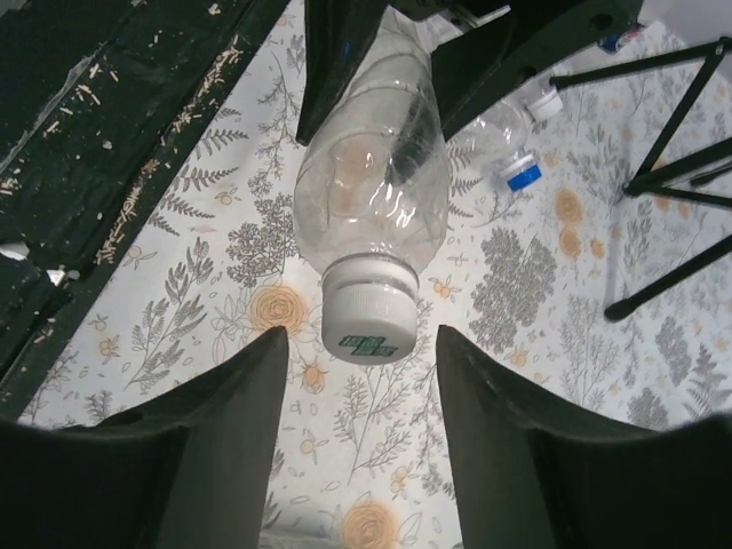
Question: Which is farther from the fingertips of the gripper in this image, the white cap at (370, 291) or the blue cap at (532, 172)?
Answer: The blue cap

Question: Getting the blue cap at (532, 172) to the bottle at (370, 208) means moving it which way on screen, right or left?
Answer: Left

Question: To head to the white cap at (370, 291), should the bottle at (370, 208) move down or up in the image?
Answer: Down

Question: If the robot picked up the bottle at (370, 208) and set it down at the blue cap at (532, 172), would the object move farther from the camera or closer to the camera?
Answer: Farther

